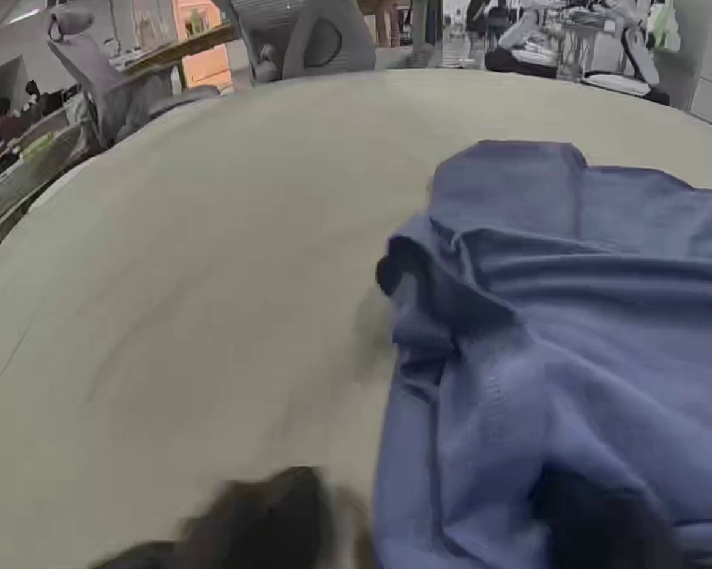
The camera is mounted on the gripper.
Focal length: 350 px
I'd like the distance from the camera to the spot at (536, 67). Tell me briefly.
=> Looks like 252.8 centimetres.
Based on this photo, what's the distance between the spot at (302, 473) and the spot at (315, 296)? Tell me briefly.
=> They're about 8.3 centimetres apart.
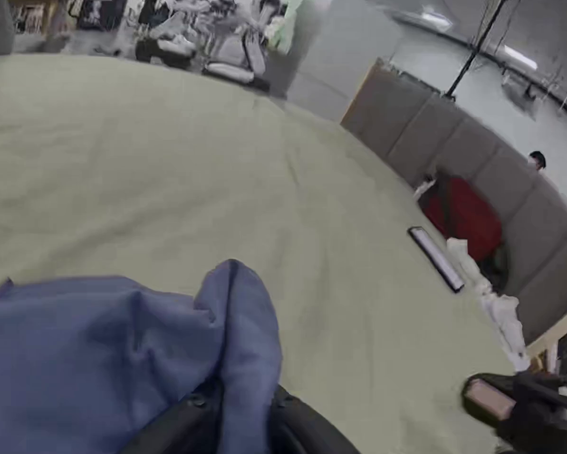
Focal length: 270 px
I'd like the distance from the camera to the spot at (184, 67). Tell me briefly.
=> Looks like 284.3 centimetres.
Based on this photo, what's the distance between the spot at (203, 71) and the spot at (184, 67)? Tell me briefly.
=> They're about 65.1 centimetres apart.
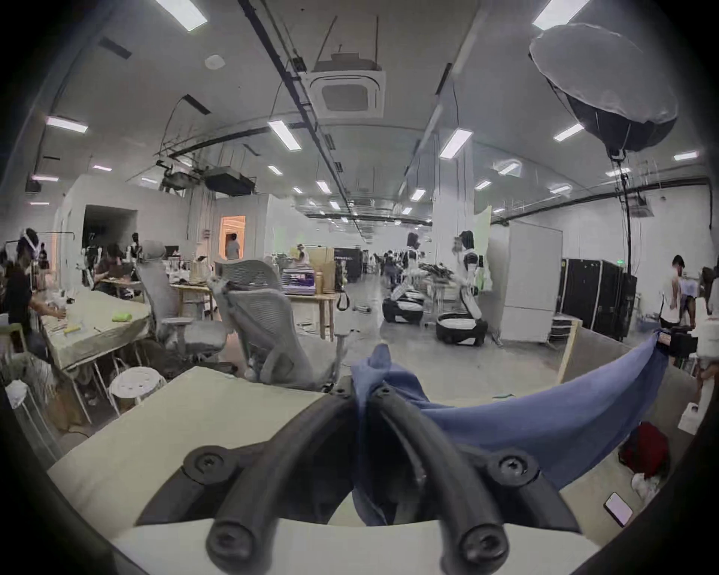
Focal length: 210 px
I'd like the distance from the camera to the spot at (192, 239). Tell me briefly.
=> Looks like 537.2 centimetres.
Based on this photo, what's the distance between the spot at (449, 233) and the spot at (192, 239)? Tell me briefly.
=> They're about 774.4 centimetres apart.
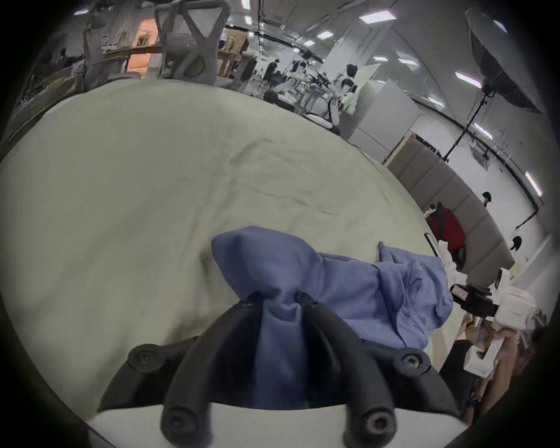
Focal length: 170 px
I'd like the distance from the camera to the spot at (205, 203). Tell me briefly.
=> Looks like 15.7 centimetres.
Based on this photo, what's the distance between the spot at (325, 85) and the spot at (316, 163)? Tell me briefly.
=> They're about 259.8 centimetres apart.
